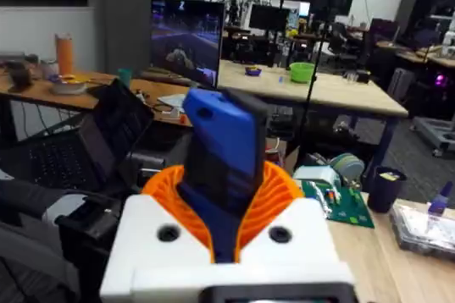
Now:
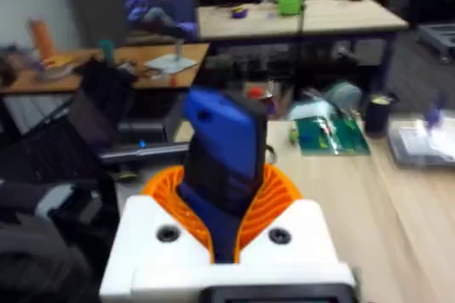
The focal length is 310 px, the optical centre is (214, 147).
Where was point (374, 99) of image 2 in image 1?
[380, 173]
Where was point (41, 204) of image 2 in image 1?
[51, 209]
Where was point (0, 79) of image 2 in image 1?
[13, 84]
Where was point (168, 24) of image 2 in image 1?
[189, 67]
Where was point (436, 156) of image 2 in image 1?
[439, 241]
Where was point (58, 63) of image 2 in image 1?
[76, 79]
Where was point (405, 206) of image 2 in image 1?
[405, 286]
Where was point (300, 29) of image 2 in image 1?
[308, 96]
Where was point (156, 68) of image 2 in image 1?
[168, 104]
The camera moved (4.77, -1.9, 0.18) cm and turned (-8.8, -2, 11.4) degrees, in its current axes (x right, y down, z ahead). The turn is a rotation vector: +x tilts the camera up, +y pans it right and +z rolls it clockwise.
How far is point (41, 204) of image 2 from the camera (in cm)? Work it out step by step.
Match in image 1: (51, 209)
Lens distortion: small
Corrected for the turn = (51, 209) rotated by (8.8, 2, -11.4) degrees = (79, 189)
Shift in x = 79 - 41 = 38 px
Pixels from centre = 79 - 214 = -135 px
Depth = (focal length * move right - pixels from centre * move ahead) / shift = (310 * 4.77 - (-135) * 0.18) / 38 = (1478.7 - (-24.3)) / 38 = 1503 / 38 = 39.6 cm
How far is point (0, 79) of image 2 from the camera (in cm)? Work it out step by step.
Match in image 1: (13, 84)
Lens distortion: small
Corrected for the turn = (13, 84) rotated by (8.8, 2, -11.4) degrees = (8, 76)
Shift in x = 8 - 0 = 8 px, too small to triangulate
Depth by eye ~ 161.1 cm
